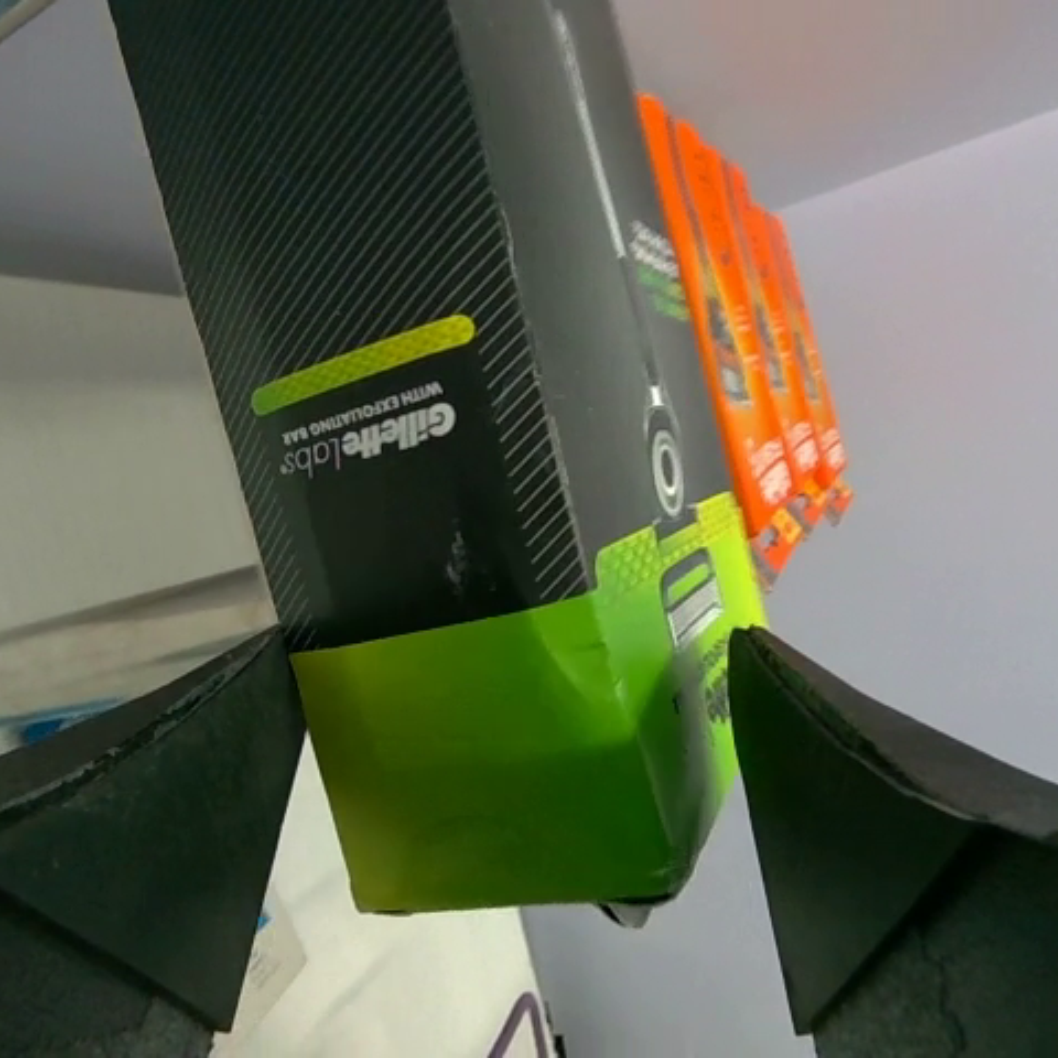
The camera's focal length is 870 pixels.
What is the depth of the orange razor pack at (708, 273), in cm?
36.9
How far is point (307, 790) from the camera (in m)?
0.601
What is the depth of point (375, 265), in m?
0.120
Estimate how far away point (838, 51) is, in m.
0.446
